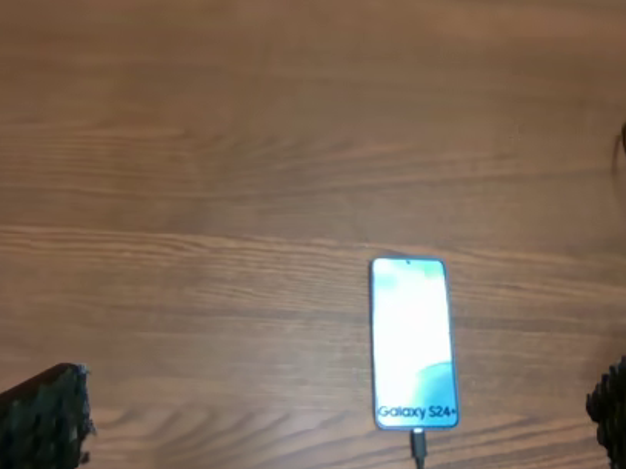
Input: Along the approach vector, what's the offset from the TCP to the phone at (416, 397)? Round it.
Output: 10 inches
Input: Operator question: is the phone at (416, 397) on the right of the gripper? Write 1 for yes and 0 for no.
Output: 1
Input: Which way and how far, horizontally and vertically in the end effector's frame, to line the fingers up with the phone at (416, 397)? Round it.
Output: 3 inches to the right and 11 inches down
